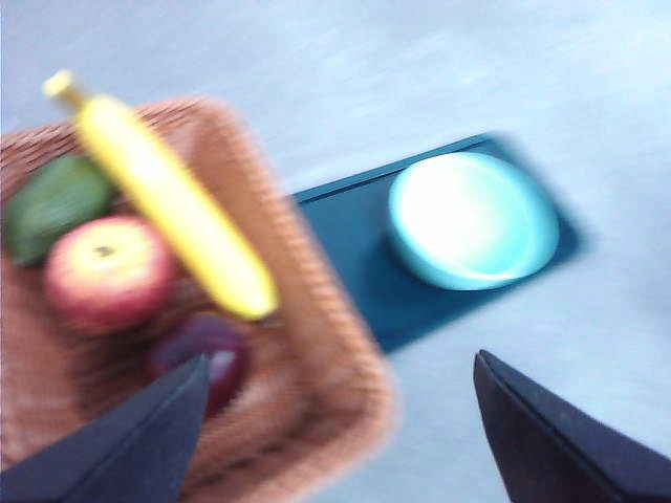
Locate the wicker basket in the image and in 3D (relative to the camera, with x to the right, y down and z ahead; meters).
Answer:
(336, 345), at (-0.005, 0.059, 0.302)

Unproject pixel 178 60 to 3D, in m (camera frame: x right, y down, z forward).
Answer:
(-0.172, -0.201, 0.499)

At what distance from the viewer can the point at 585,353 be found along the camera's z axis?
403 millimetres

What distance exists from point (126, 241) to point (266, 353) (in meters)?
0.12

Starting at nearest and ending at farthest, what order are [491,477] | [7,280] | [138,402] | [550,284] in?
[138,402] < [7,280] < [491,477] < [550,284]

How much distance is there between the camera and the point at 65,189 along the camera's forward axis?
314mm

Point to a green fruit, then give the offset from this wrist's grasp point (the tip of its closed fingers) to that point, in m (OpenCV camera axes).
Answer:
(53, 203), offset (-0.187, -0.061, 0.184)

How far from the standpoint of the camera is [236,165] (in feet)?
1.19

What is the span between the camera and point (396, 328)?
37.7 cm

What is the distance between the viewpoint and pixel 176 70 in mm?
491

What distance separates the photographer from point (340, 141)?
483 mm

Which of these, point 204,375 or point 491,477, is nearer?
point 204,375

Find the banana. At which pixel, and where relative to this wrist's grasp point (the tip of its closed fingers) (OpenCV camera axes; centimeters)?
(172,203), offset (-12.0, -6.3, 20.9)

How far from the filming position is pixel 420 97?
0.55m

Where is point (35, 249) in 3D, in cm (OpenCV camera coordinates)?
(-19.6, -0.1, 30.4)

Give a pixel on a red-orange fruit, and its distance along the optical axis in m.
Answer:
[104, 274], 0.272 m

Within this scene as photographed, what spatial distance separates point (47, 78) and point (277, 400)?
37.6 centimetres

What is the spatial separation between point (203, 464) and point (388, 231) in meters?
0.24

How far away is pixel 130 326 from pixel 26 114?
0.845 ft

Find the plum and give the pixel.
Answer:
(214,355)

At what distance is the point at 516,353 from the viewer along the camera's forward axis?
0.39 meters

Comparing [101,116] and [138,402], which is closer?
[138,402]
